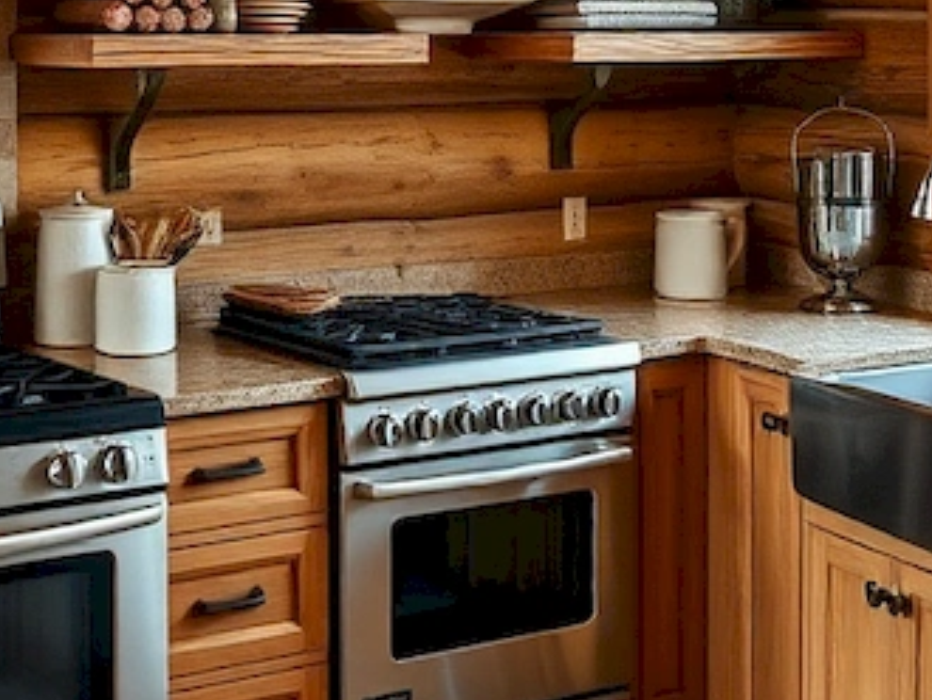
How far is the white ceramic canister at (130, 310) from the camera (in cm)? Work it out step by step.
Endpoints: (134, 262), (134, 361)
Actual span ≈ 18.7 cm
Span in the image = 361 - 262 = 99 px
Focal length ≈ 1880 px
Depth = focal length * actual span / span in the image = 1880 * 18.7 / 99 = 355.1 cm
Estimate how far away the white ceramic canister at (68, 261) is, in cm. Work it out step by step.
Endpoints: (77, 191), (66, 349)
Actual span ≈ 30.8 cm
Span in the image = sqrt((77 - 66)^2 + (349 - 191)^2) = 158 px
Depth = focal length * actual span / span in the image = 1880 * 30.8 / 158 = 366.5 cm
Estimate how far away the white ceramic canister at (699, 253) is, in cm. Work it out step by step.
Endpoints: (701, 204), (701, 303)
Actual span ≈ 22.6 cm
Span in the image = 303 - 204 = 99 px
Depth = focal length * actual span / span in the image = 1880 * 22.6 / 99 = 429.2 cm
